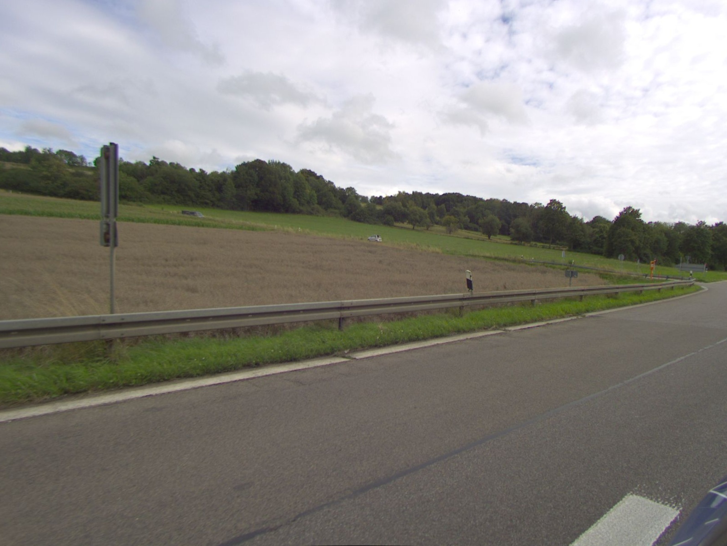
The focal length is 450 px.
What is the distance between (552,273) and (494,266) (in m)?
7.05

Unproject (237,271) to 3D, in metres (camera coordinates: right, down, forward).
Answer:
(-8.48, -0.06, 30.25)

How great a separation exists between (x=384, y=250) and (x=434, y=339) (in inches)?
2089

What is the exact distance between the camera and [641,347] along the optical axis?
28.4 ft

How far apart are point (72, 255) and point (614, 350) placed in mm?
32678

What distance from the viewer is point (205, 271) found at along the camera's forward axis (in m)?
29.0

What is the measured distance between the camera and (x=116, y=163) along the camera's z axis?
575 centimetres

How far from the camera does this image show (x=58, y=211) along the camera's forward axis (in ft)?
209

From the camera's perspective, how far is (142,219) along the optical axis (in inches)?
2759

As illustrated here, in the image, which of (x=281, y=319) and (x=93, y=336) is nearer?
(x=93, y=336)

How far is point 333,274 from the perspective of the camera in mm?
32875

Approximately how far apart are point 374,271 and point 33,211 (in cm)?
5242

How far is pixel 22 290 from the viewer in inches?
609

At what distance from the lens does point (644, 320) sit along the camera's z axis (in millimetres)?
12838

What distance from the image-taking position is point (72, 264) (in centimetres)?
2629

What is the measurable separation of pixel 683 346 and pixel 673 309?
9.21m

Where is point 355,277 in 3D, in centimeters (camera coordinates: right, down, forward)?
(-59, 32, 3256)

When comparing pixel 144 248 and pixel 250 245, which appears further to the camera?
pixel 250 245

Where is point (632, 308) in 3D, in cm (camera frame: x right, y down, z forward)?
(996, 125, 1675)

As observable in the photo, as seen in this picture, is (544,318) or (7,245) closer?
(544,318)

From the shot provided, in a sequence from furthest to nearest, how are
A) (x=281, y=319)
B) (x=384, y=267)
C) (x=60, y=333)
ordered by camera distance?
(x=384, y=267)
(x=281, y=319)
(x=60, y=333)

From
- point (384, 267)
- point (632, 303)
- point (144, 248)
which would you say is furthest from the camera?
point (384, 267)

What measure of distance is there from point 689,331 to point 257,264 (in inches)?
1153
